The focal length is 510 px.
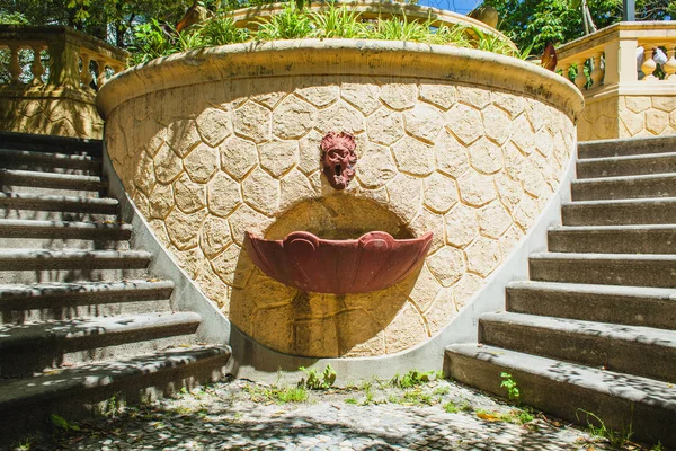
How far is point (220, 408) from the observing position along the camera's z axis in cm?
297

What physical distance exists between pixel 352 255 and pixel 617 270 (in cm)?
176

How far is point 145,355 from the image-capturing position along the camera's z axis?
10.3ft

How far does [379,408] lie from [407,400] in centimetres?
22

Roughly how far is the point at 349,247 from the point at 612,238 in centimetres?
196

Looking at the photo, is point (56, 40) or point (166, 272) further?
point (56, 40)

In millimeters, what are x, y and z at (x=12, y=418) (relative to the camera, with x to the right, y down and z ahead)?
(-1437, 854, 2248)

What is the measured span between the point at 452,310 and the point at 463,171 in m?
0.96

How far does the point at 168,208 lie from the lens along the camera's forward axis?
371 centimetres

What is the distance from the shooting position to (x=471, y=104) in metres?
3.54

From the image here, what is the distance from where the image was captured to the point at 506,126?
3.66 metres

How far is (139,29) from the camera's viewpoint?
4559mm

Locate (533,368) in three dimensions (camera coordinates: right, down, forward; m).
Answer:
(1.10, 0.80, 2.86)

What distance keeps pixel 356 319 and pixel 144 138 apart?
209 cm

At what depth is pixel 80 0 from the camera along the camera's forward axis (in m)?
5.17

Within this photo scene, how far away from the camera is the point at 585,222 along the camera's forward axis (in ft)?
13.1

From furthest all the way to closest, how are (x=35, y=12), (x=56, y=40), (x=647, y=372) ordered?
(x=35, y=12), (x=56, y=40), (x=647, y=372)

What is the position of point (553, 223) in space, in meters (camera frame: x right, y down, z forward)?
(1.70, -0.01, 4.01)

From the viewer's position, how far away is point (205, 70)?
3.50m

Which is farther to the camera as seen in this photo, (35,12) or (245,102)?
(35,12)

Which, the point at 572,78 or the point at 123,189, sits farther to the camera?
the point at 572,78

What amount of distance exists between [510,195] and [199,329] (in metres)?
2.43

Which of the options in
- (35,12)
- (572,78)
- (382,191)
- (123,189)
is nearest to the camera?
(382,191)
